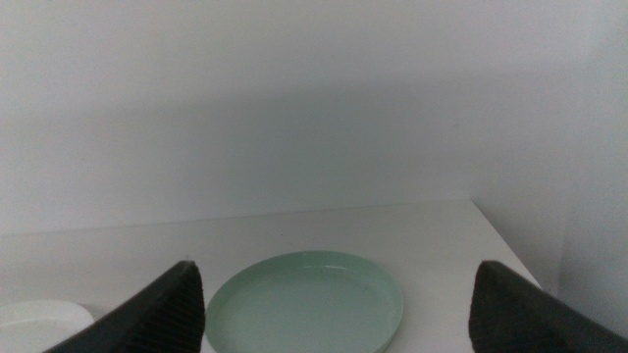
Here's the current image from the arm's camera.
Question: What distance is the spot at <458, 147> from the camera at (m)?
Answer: 0.641 metres

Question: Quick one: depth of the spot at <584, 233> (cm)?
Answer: 62.3 centimetres

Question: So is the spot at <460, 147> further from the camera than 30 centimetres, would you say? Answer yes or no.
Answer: yes

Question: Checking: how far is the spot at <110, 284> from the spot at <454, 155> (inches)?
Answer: 19.1 inches

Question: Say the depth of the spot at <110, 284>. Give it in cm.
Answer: 52.1 centimetres

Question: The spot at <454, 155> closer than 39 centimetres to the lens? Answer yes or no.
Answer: no

